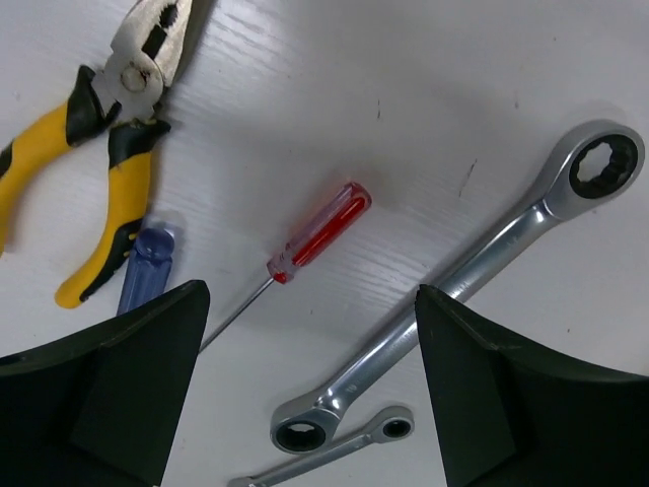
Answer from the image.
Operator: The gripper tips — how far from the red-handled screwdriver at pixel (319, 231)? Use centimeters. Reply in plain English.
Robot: My estimate: 2.7 centimeters.
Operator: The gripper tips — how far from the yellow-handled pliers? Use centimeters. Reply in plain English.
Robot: My estimate: 9.0 centimeters.
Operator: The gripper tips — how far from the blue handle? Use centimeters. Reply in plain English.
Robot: My estimate: 7.1 centimeters.
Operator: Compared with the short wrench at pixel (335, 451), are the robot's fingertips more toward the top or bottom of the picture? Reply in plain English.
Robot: The robot's fingertips are nearer the top of the picture than the short wrench at pixel (335, 451).
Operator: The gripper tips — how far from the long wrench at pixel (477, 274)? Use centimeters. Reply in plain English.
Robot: My estimate: 8.4 centimeters.
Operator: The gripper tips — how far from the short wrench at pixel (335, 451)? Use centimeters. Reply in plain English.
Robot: My estimate: 14.2 centimeters.
